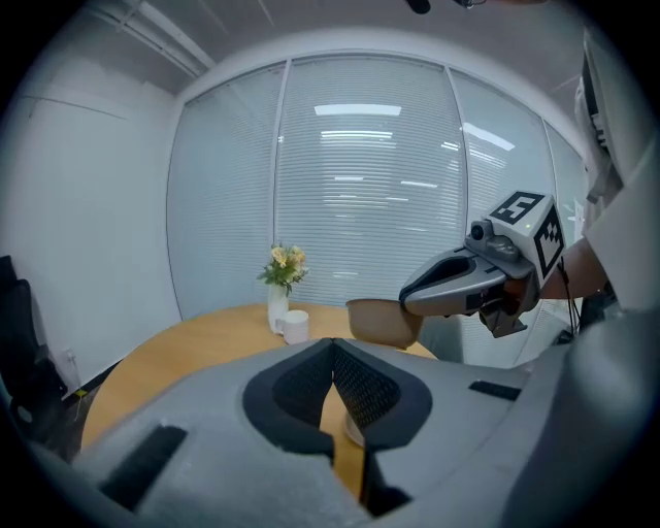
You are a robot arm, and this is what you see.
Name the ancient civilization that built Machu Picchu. Machu Picchu was built by the Inca civilization.
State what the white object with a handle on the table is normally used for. Drinking hot beverages
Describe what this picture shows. A fisheye view past a gray gripper with black fingers shows a wooden table with a vase of flowers, a mug and a tan container held by a second gripper, in front of glass panels with blinds.
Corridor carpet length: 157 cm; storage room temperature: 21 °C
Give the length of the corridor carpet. 157 cm
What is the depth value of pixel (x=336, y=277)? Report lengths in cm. 87.1
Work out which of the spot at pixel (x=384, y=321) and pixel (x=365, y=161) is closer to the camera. spot at pixel (x=384, y=321)
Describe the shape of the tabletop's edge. The tabletop has a curved, rounded edge.
